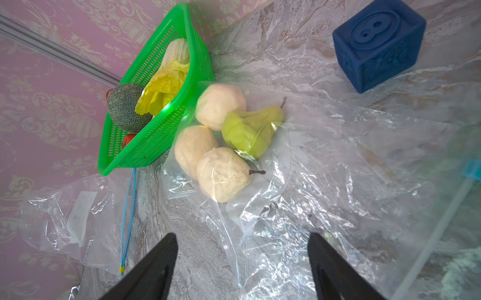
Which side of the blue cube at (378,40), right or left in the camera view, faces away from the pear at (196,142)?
right

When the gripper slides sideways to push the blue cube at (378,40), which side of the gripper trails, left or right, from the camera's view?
left

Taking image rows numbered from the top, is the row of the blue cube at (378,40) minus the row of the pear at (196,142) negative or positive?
negative

